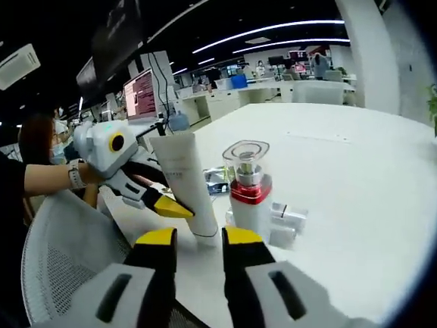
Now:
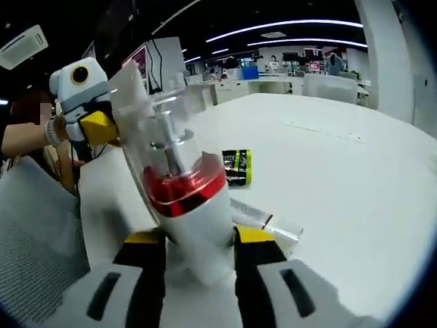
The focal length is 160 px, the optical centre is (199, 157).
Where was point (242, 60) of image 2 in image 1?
[228, 68]
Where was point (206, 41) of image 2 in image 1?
[193, 52]
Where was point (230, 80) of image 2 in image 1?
[220, 91]
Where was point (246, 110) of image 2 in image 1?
[245, 124]
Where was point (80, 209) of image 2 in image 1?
[118, 227]
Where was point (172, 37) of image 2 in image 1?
[159, 51]
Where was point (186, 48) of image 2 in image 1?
[174, 61]
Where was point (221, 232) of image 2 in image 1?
[269, 212]
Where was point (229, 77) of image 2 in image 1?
[219, 88]
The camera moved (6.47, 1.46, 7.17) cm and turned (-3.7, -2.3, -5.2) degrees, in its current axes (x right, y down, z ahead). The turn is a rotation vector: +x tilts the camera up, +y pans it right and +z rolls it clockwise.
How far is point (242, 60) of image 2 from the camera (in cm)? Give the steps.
In image 1: (228, 68)
Lens distortion: too large to triangulate
Estimated depth ≈ 466.4 cm
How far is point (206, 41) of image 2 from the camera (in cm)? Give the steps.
In image 1: (193, 52)
Lens distortion: too large to triangulate
Estimated depth ≈ 442.0 cm
